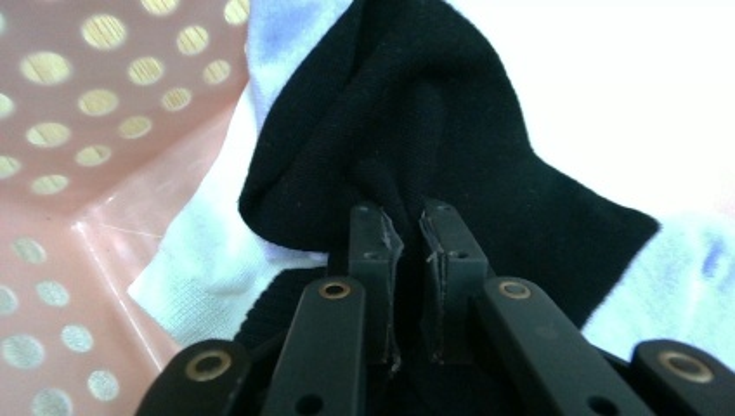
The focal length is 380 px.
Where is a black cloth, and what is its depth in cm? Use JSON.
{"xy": [394, 129], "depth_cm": 9.7}
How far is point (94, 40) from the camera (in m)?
0.087
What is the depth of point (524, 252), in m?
0.097
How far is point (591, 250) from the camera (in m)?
0.095
